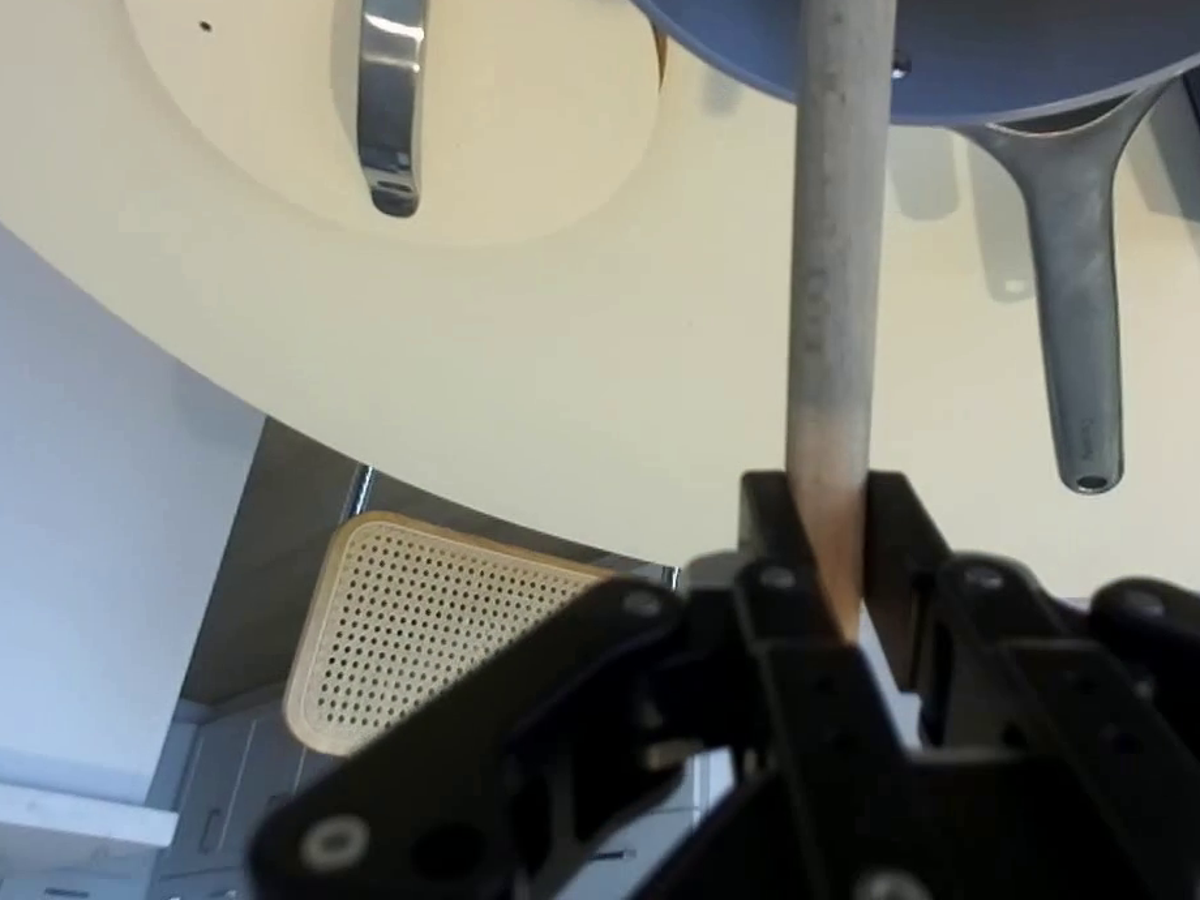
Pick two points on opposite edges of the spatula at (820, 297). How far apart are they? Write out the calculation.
Physical span ≈ 1.3 cm
Edge pixels: (790, 296), (877, 301)
Apparent span = √((877 − 790)² + (301 − 296)²) = 87 px
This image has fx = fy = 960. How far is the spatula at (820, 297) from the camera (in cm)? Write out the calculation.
Distance = focal length × physical span / apparent span = 960 × 1.3 / 87 = 14.3 cm
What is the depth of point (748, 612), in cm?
12.0
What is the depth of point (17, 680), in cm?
111.6
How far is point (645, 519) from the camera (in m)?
0.722
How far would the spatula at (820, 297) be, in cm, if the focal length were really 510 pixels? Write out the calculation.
Distance = focal length × physical span / apparent span = 510 × 1.3 / 87 = 7.6 cm
